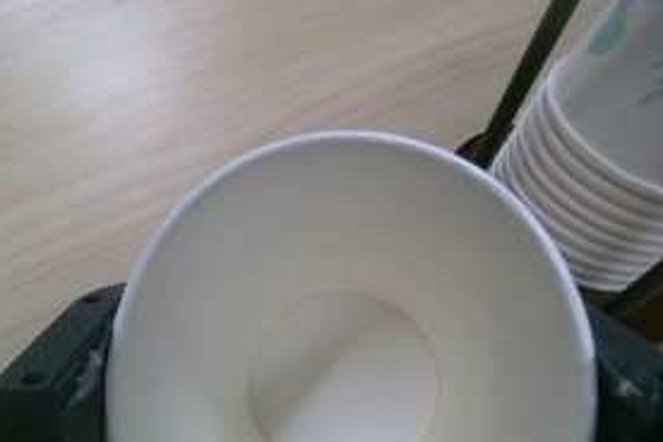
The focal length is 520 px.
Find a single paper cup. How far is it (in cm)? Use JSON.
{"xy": [351, 363], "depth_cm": 11.5}
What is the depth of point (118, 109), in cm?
22.6
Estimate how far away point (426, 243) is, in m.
0.093
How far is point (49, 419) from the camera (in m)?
0.067
